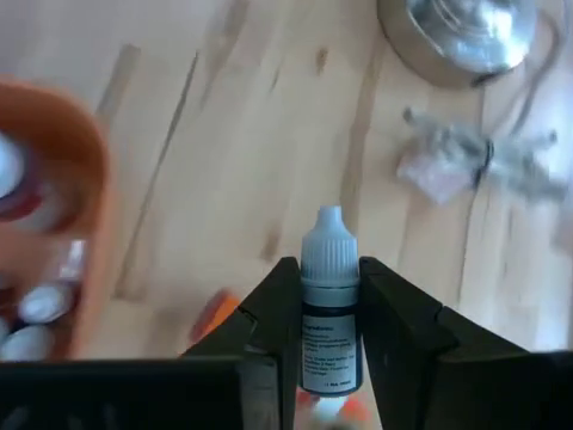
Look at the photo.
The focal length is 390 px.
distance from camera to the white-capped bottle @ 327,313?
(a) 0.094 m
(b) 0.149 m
a
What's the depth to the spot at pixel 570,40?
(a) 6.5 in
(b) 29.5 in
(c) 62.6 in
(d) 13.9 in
d
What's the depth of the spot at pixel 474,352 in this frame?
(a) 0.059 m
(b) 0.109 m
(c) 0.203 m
a
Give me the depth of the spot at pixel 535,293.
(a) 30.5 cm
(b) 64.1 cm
a
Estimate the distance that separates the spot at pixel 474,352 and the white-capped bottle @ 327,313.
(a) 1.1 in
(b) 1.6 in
b
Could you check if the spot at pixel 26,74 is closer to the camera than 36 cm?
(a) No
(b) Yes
b
